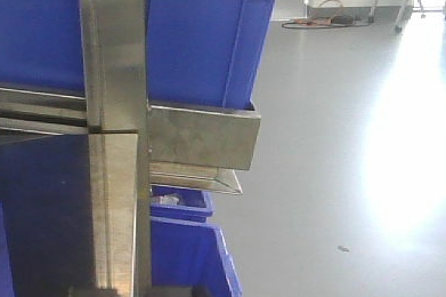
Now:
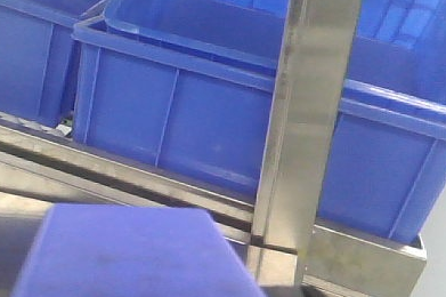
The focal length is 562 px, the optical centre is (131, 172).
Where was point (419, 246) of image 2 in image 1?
[252, 108]
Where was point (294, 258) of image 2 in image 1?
[135, 136]
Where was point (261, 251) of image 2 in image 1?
[102, 137]
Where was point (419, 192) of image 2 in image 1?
[241, 52]
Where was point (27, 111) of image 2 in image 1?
out of view
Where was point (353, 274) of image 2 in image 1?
[197, 148]
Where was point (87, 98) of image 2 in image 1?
out of view
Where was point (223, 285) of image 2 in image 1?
out of view
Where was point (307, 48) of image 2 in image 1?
out of view
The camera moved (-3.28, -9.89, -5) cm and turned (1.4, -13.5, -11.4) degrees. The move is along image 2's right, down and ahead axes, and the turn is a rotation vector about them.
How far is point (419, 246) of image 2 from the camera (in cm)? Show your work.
Same point in image 1: (252, 108)
Lens distortion: small
Without the rotation = (252, 108) rotated by (-1.4, 13.5, 11.4) degrees = (410, 158)
Shift in y = 158 - 246 = -88 px
Pixels from centre = 158 - 172 = -14 px
Depth = (focal length * move down - pixels from centre * move ahead) / shift = (562 * (-9.89) - (-14) * (-5)) / (-88) = (-5558.18 - 70) / (-88) = -5628.18 / (-88) = 64.0 cm
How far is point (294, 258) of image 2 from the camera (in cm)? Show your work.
Same point in image 1: (135, 136)
Lens distortion: small
Without the rotation = (135, 136) rotated by (-1.4, 13.5, 11.4) degrees = (275, 164)
Shift in y = 164 - 258 = -94 px
Pixels from centre = 164 - 172 = -8 px
Depth = (focal length * move down - pixels from centre * move ahead) / shift = (562 * (-9.89) - (-8) * (-5)) / (-94) = (-5558.18 - 40) / (-94) = -5598.18 / (-94) = 59.6 cm
